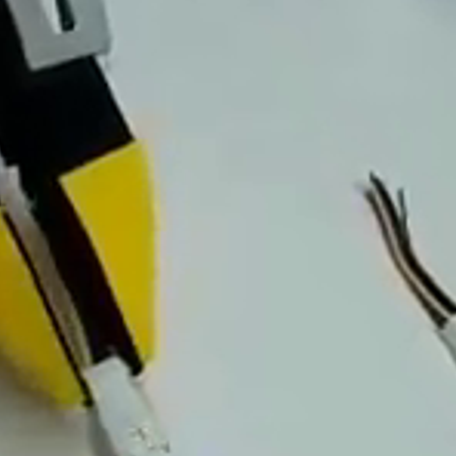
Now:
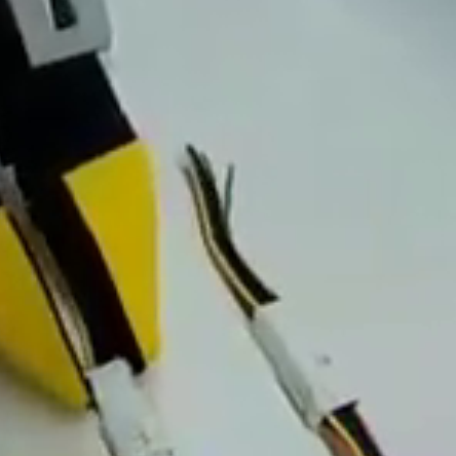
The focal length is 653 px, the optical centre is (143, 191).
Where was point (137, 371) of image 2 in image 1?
moved
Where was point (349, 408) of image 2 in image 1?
out of view
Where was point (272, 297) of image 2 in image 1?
[445, 303]
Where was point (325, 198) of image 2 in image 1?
out of view
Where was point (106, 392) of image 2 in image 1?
moved
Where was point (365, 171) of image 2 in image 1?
out of view
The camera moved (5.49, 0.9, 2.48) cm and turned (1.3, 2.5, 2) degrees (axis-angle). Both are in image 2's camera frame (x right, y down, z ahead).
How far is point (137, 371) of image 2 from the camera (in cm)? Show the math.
Same point in image 1: it moved, so can't triangulate
Estimated depth ≈ 14.7 cm
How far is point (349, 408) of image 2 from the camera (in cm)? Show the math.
Same point in image 1: out of view, so can't triangulate
Estimated depth ≈ 13.9 cm
